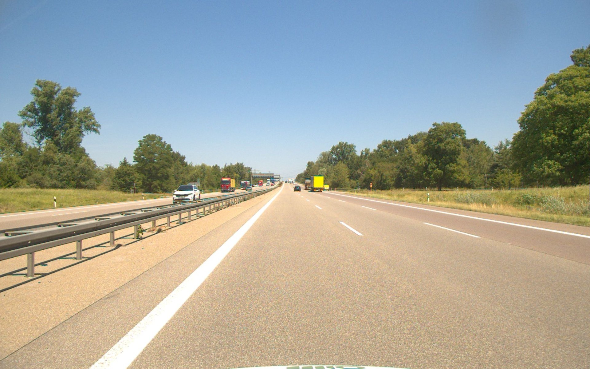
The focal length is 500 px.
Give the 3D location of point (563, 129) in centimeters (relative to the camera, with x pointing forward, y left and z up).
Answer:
(4941, -2626, 488)

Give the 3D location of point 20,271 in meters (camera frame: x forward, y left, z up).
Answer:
(8.91, 5.02, -1.54)

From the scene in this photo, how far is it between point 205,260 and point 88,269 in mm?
2212

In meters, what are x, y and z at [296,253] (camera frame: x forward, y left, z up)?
(11.16, 0.07, -1.54)

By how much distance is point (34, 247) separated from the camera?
7740 millimetres

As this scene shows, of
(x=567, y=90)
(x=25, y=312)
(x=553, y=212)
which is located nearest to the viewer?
(x=25, y=312)

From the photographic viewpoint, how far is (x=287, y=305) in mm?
6339

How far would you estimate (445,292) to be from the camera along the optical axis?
722 cm

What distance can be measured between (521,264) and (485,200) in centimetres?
3015

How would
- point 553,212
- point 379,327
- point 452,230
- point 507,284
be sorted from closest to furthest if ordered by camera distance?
point 379,327 → point 507,284 → point 452,230 → point 553,212

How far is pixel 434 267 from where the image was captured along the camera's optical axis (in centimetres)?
940

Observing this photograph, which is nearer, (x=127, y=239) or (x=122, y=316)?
(x=122, y=316)

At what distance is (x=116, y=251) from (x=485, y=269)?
8100 mm

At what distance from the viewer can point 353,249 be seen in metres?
11.9

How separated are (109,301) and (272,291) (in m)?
2.22

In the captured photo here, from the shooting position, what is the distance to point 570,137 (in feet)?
167

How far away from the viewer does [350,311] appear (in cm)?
600

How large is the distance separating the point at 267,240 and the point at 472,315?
848cm

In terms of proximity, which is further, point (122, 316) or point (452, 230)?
point (452, 230)

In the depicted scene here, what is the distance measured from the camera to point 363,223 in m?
20.7

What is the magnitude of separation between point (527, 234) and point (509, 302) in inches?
441

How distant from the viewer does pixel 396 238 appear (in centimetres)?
1478

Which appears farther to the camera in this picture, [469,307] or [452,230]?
[452,230]
